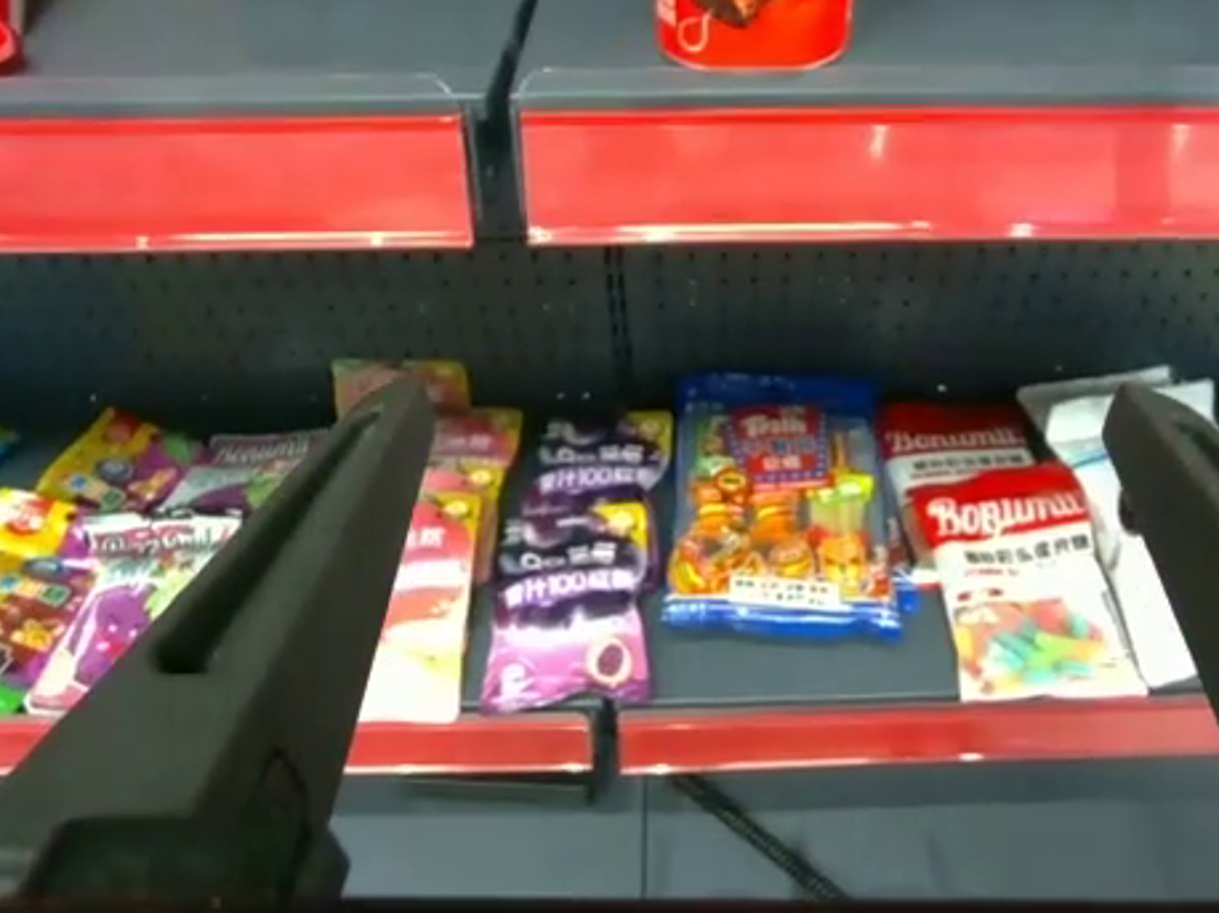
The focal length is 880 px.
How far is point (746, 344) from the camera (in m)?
0.733
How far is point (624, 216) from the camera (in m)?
0.284
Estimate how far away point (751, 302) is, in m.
0.707
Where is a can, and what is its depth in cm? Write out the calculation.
Position in the image: (754, 9)
Edges: (656, 11), (850, 11)
Size in pixels = 850 - 656 = 194 px
Real size ≈ 6.3 cm
Depth = focal length · real size / size in pixels = 880 · 6.3 / 194 = 28.6 cm
